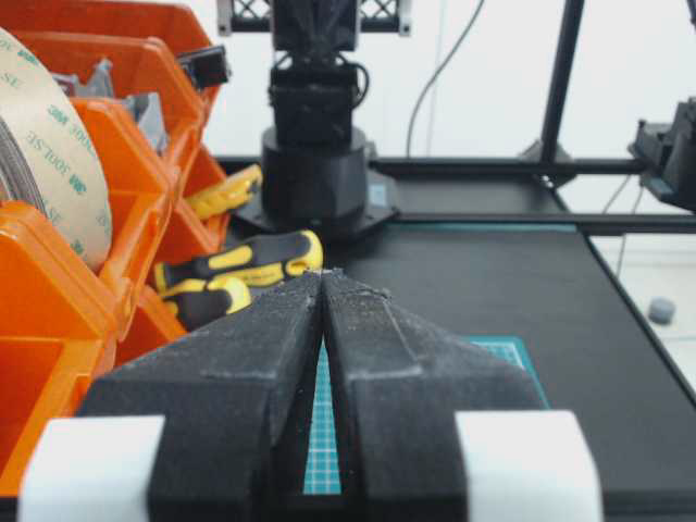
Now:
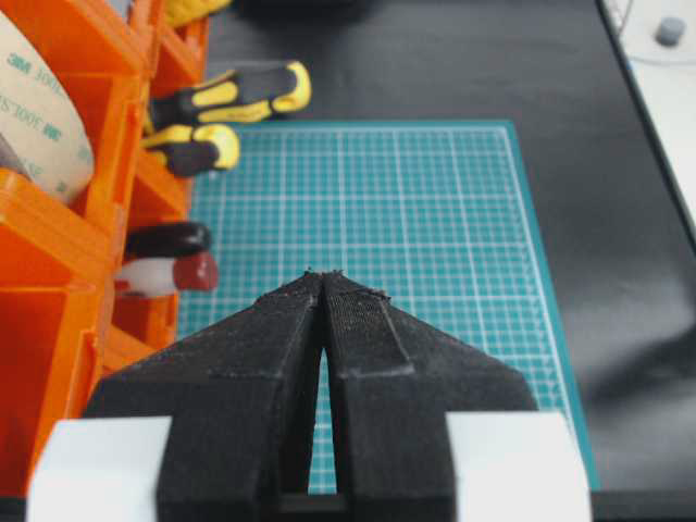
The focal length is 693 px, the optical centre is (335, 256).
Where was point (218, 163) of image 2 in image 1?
[229, 311]
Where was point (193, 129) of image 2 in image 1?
[207, 282]
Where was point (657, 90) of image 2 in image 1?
hidden
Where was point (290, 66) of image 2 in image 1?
[305, 233]
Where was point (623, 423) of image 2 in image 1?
out of view
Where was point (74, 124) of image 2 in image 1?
[99, 185]
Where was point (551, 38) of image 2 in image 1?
[549, 270]
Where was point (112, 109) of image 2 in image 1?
[134, 213]
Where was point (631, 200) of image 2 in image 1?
[653, 409]
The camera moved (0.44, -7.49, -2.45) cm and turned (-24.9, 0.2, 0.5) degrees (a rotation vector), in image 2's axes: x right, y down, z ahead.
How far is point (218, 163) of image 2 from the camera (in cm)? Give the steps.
In image 1: (229, 311)
Lens distortion: small
Corrected for the turn = (229, 311) rotated by (24.9, -0.2, -0.5) degrees = (219, 0)
Shift in y = 0 - 163 = -163 px
Pixels from centre = 0 - 256 = -256 px
Depth = (focal length · move down - pixels from centre · move ahead) / shift = (693 · (-7.49) - (-256) · (-2.45)) / (-163) = (-5190.57 - 627.2) / (-163) = -5817.77 / (-163) = 35.7 cm
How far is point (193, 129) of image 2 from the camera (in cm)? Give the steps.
In image 1: (207, 282)
Lens distortion: small
Corrected for the turn = (207, 282) rotated by (24.9, -0.2, -0.5) degrees = (193, -33)
Shift in y = -33 - 129 = -162 px
Pixels from centre = -33 - 256 = -289 px
Depth = (focal length · move down - pixels from centre · move ahead) / shift = (693 · (-7.49) - (-289) · (-2.45)) / (-162) = (-5190.57 - 708.05) / (-162) = -5898.62 / (-162) = 36.4 cm
